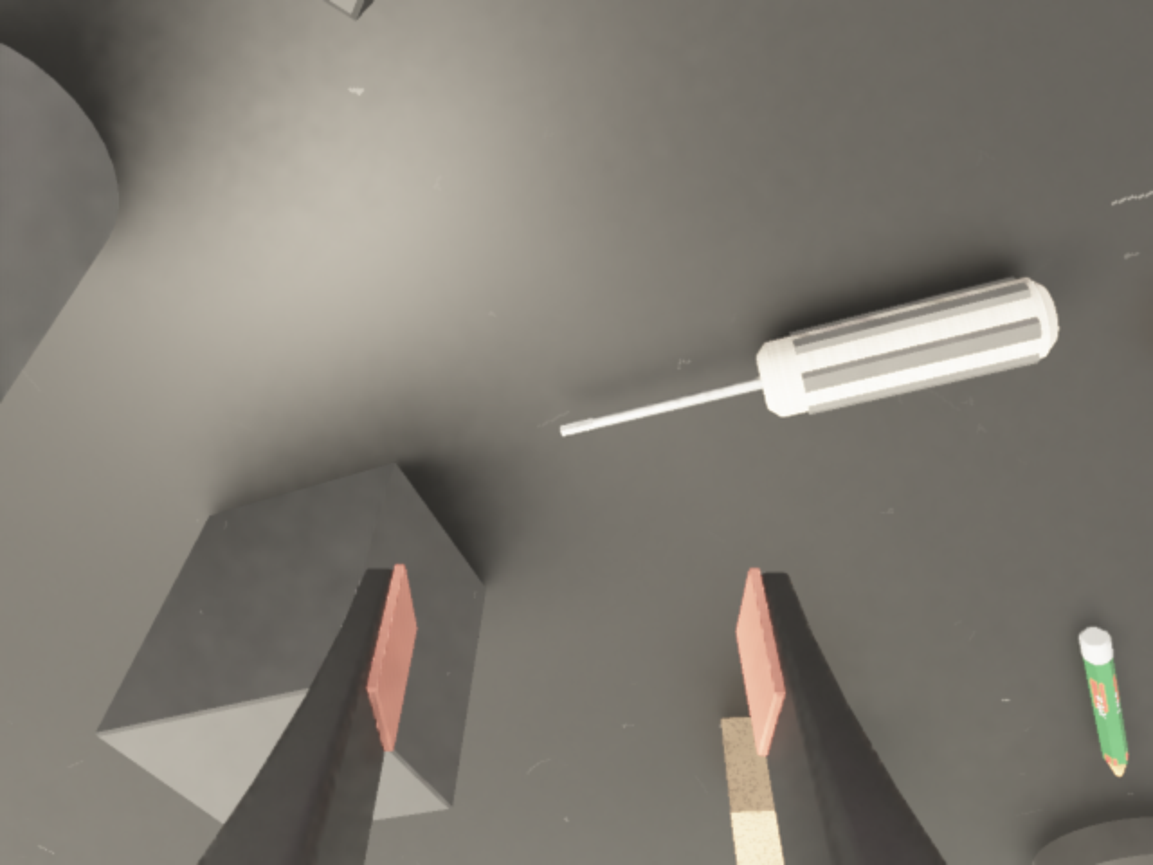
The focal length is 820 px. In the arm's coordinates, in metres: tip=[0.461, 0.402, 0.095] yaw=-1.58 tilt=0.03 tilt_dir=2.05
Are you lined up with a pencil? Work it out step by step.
Pencil: pixel (1105, 696)
Where the gripper would land: (592, 280)
Gap right in the picture: about 0.203 m
Gap up in the picture: about -0.174 m
Picture right, in the arm's axes = (cos(yaw), sin(yaw)) = (cos(-1.58), sin(-1.58)) = (-0.009, -1.000)
Picture up, in the arm's axes = (-sin(yaw), cos(yaw)) = (1.000, -0.009)
Move = gap right * picture right + gap up * picture up = 0.203 * (-0.009, -1.000) + (-0.174) * (1.000, -0.009) = (-0.176, -0.201) m
Goal = tip + move = (0.461, 0.402) + (-0.176, -0.201) = (0.285, 0.201) m
Distance to move = sqrt((-0.176)^2 + (-0.201)^2) = 0.267 m
Lined up (within 0.02 m)? 0.267 >= 0.02, so no
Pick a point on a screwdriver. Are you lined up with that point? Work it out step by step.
Screwdriver: pixel (889, 352)
Where the gripper would land: (592, 280)
Gap right in the picture: about 0.076 m
Gap up in the picture: about -0.008 m
Picture right, in the arm's axes = (cos(yaw), sin(yaw)) = (cos(-1.58), sin(-1.58)) = (-0.009, -1.000)
Picture up, in the arm's axes = (-sin(yaw), cos(yaw)) = (1.000, -0.009)
Move = gap right * picture right + gap up * picture up = 0.076 * (-0.009, -1.000) + (-0.008) * (1.000, -0.009) = (-0.009, -0.076) m
Goal = tip + move = (0.461, 0.402) + (-0.009, -0.076) = (0.452, 0.326) m
Distance to move = sqrt((-0.009)^2 + (-0.076)^2) = 0.077 m
Lined up (within 0.02 m)? 0.077 >= 0.02, so no
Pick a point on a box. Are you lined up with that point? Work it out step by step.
Box: pixel (280, 633)
Where the gripper would land: (592, 280)
Gap right in the picture: about -0.082 m
Gap up in the picture: about -0.076 m
Picture right, in the arm's axes = (cos(yaw), sin(yaw)) = (cos(-1.58), sin(-1.58)) = (-0.009, -1.000)
Picture up, in the arm's axes = (-sin(yaw), cos(yaw)) = (1.000, -0.009)
Move = gap right * picture right + gap up * picture up = -0.082 * (-0.009, -1.000) + (-0.076) * (1.000, -0.009) = (-0.075, 0.083) m
Goal = tip + move = (0.461, 0.402) + (-0.075, 0.083) = (0.386, 0.485) m
Distance to move = sqrt((-0.075)^2 + 0.083^2) = 0.112 m
Lined up (within 0.02 m)? 0.112 >= 0.02, so no
